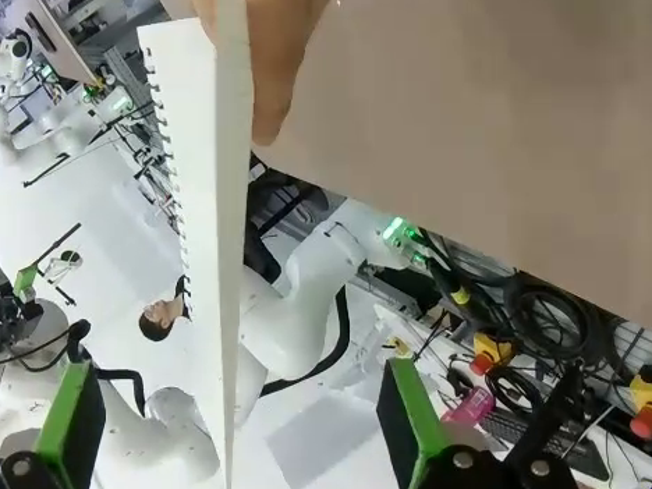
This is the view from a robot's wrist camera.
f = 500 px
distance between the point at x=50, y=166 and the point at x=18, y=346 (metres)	1.989
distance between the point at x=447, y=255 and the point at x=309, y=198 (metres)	2.513
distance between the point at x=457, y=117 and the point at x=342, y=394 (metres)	1.015
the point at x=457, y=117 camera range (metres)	0.433
